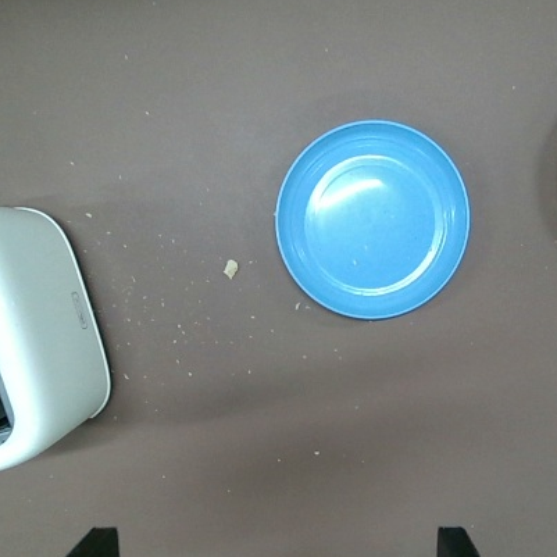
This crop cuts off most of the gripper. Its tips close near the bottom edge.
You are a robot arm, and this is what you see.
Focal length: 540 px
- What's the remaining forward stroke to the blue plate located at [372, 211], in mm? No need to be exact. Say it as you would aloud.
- four hundred twelve millimetres
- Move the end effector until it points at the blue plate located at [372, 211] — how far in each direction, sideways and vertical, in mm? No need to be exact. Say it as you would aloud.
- right: seventy-one millimetres and up: one hundred fifty-five millimetres
